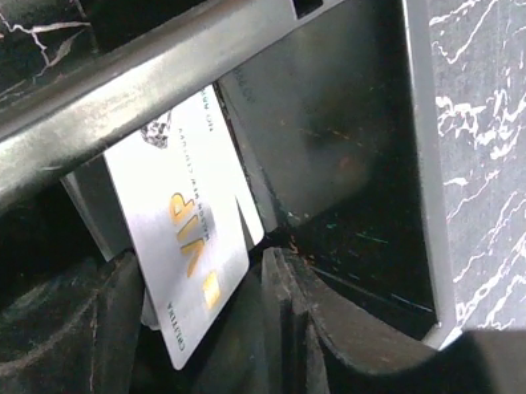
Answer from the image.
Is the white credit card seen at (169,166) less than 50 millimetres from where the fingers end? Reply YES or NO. YES
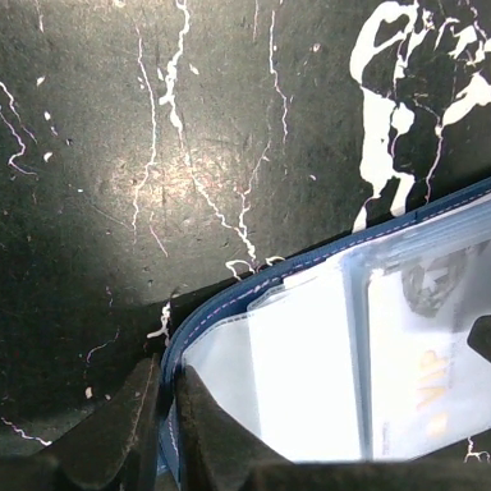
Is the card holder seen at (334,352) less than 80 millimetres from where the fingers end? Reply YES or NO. YES
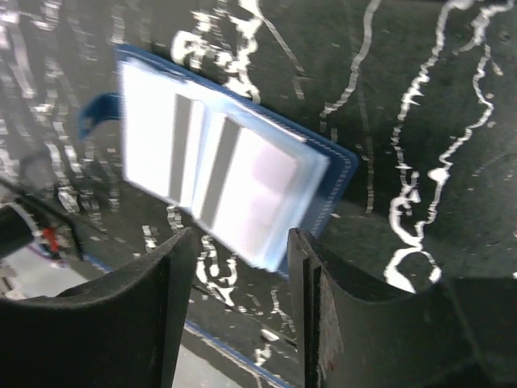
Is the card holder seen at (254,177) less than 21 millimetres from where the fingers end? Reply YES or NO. NO
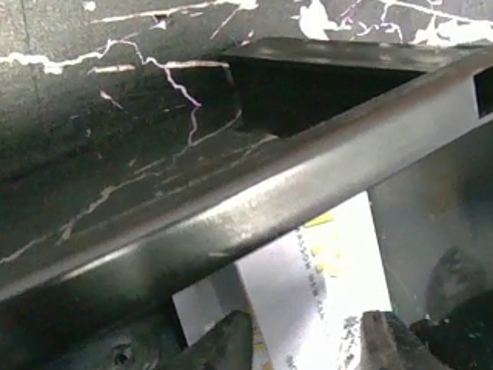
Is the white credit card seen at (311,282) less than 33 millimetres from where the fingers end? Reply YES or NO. YES
